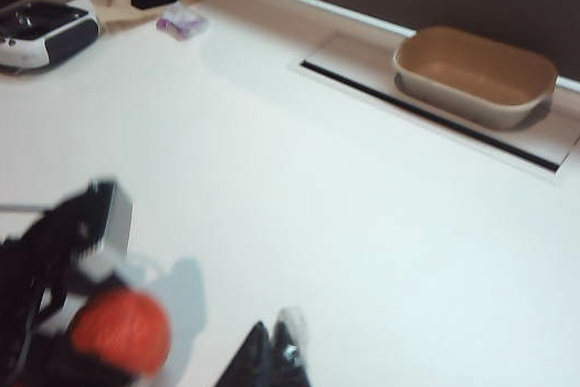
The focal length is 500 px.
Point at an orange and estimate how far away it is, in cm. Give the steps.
Location: (122, 325)
Edges: (79, 310), (169, 346)
Apparent size = √((169 - 79)² + (346 - 310)²) = 97 px
Physical size ≈ 7.0 cm
Distance = focal length · physical size / apparent size = 500 · 7.0 / 97 = 36.1 cm
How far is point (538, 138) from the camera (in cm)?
57.0
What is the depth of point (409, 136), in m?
0.597
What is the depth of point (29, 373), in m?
0.286
